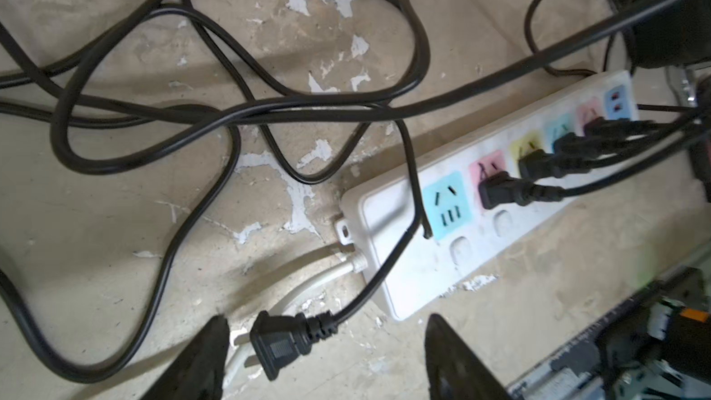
What's the sideways correction so the jaws line up with the black plug at (x=284, y=337)? Round it.
I'd say 1 in to the left.
Teleop check — nudging the hand 6.3 in forward, would it still be short of the white power strip at (x=473, y=234)? True or false?
False
What is the lateral distance, with direction, from the gripper tips to the white power strip at (x=473, y=234)? Round it.
Should be 4 in to the right.
How far is the black plug at (x=284, y=337) from me, looking through this camera? Round it.
6 in.
